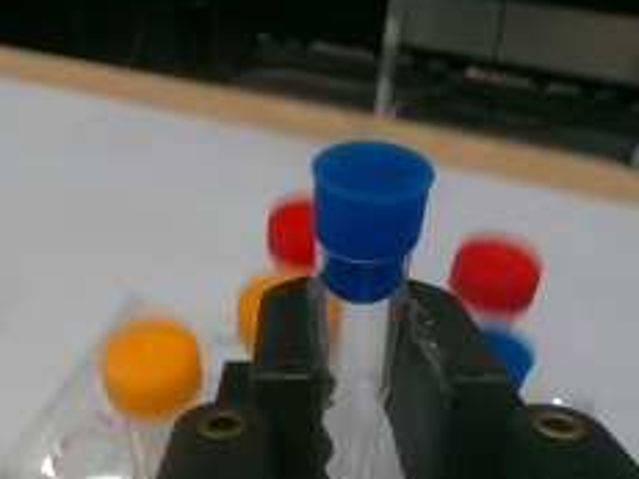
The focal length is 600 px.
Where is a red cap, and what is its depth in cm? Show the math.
Position in the image: (496, 264)
Edges: (454, 260), (535, 288)
Apparent span = sqrt((535 - 454)^2 + (288 - 260)^2) = 86 px
Physical span: about 2.0 cm
Depth = focal length * physical span / apparent span = 600 * 2.0 / 86 = 14.0 cm
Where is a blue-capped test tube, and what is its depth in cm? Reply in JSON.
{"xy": [374, 178], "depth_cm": 6.7}
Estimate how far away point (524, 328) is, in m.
0.308
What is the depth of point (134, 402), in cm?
12.3
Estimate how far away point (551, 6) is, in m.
1.510
